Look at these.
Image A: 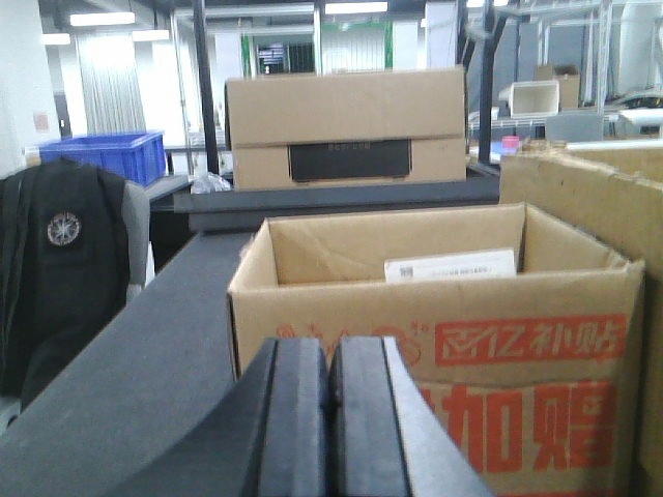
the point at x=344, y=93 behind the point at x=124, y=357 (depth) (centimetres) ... 44.2
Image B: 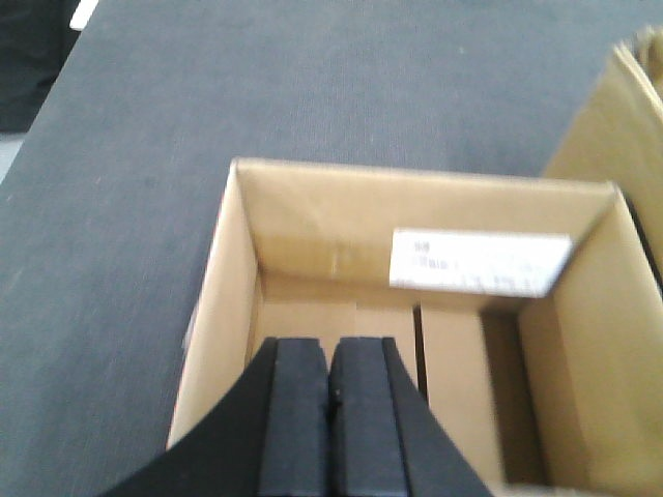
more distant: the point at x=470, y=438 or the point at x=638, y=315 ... point at x=470, y=438
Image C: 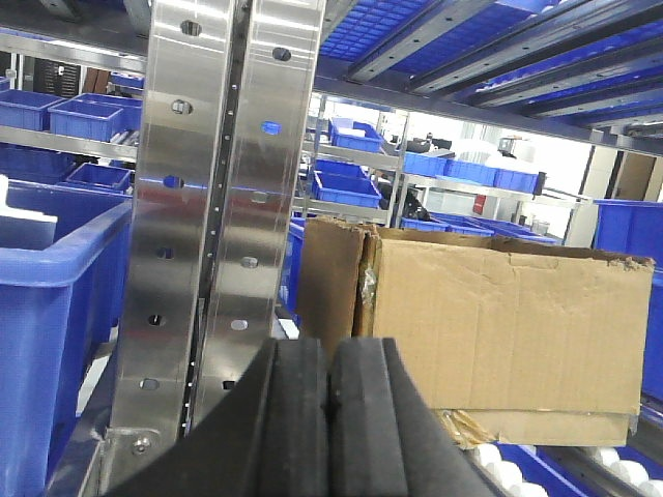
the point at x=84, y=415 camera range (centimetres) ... 36.1
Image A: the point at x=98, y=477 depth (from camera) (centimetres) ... 36.1
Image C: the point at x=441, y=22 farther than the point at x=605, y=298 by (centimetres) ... 10.4
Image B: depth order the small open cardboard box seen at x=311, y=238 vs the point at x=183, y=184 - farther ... point at x=183, y=184
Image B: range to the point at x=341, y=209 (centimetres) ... 29.2
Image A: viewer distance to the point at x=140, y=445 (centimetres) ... 39.2
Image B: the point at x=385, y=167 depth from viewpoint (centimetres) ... 47.6
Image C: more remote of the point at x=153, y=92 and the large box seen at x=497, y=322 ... large box seen at x=497, y=322
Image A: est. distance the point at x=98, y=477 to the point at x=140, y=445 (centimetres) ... 3.7
